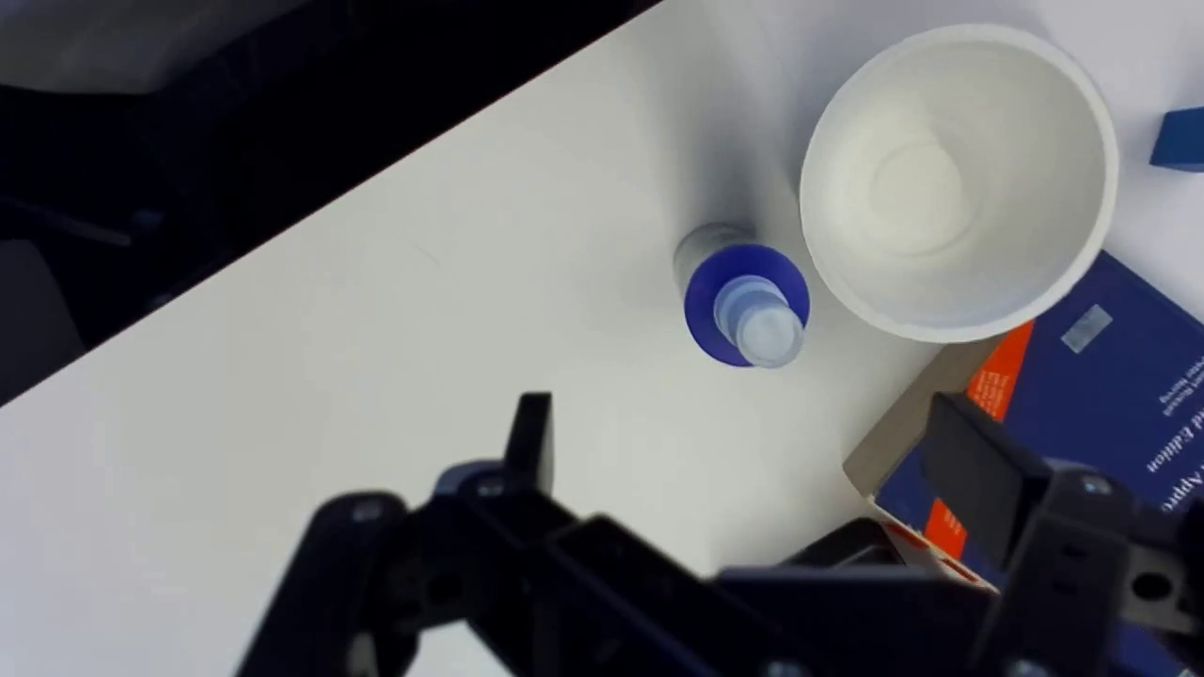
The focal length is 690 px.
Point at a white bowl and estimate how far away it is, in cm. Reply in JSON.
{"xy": [959, 184], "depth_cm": 40.5}
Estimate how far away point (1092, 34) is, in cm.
38.6
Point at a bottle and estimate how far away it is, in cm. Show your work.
Location: (741, 285)
Edges: (682, 296), (808, 296)
Apparent size = 808 - 682 = 126 px
True size ≈ 5.3 cm
Distance = focal length * true size / apparent size = 690 * 5.3 / 126 = 29.0 cm
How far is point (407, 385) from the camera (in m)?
0.452
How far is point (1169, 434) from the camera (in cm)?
39.3
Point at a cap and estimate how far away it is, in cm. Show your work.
Location: (758, 322)
Edges: (733, 344), (784, 298)
Apparent size = sqrt((784 - 733)^2 + (344 - 298)^2) = 69 px
True size ≈ 2.4 cm
Distance = focal length * true size / apparent size = 690 * 2.4 / 69 = 24.0 cm
